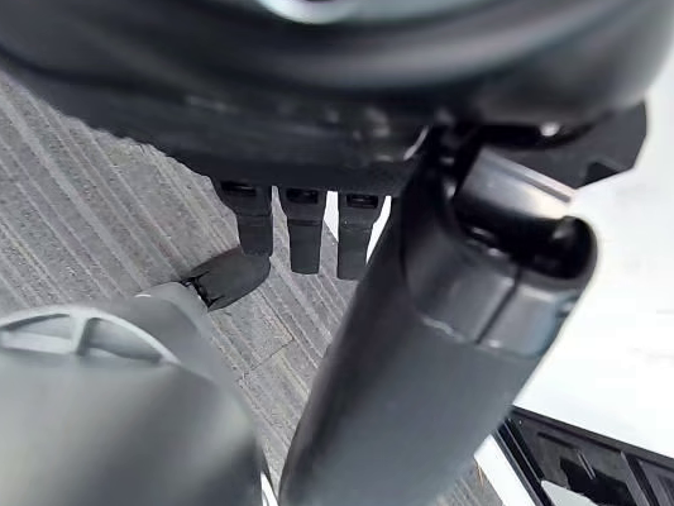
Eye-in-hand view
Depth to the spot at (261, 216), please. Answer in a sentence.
From the lens, the spot at (261, 216) is about 0.133 meters away.
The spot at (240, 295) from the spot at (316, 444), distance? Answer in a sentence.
Measured in 3D, the distance from the spot at (240, 295) to the spot at (316, 444) is 0.555 meters.
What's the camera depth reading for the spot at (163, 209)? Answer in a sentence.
The camera sees the spot at (163, 209) at a depth of 0.601 meters.
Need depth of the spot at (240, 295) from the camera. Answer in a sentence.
The range from the camera to the spot at (240, 295) is 0.612 meters.
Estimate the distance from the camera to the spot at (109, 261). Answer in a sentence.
Relative to the camera, the spot at (109, 261) sits at a depth of 0.578 meters.
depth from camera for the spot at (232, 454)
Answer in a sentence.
The distance between the lens and the spot at (232, 454) is 0.153 meters.
